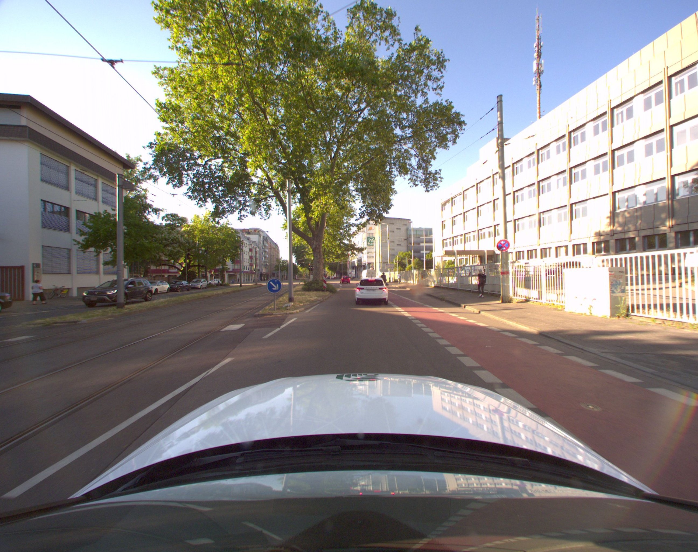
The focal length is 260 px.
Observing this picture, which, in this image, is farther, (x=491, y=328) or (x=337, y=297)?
(x=337, y=297)

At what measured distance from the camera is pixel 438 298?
58.3 feet

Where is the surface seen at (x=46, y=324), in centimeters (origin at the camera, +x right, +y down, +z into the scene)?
(-1051, 169, 895)

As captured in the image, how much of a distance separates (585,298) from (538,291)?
4.11 meters

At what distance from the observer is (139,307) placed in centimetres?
1304

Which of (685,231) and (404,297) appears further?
(685,231)

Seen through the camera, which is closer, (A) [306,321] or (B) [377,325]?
(B) [377,325]

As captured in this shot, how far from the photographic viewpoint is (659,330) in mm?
6240

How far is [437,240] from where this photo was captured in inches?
2714

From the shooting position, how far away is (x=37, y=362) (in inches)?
196

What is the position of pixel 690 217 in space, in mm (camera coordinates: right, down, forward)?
(30023, -5016, 23325)

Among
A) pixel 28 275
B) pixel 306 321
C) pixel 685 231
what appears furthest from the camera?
pixel 685 231

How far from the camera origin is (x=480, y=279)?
15.7 m

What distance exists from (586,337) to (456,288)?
16.2 metres

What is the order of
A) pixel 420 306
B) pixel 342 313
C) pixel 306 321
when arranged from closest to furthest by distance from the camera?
pixel 306 321
pixel 342 313
pixel 420 306

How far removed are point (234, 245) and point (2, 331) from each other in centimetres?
4860

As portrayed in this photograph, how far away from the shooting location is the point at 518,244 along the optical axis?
4247 centimetres

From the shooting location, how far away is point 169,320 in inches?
382

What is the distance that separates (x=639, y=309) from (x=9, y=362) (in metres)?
15.4

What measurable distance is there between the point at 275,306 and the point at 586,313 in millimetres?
12361

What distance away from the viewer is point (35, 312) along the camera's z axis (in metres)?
13.7

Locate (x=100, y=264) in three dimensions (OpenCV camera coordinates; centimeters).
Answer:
(-2633, -100, 2712)

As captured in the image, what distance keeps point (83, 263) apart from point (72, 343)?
88.4 feet
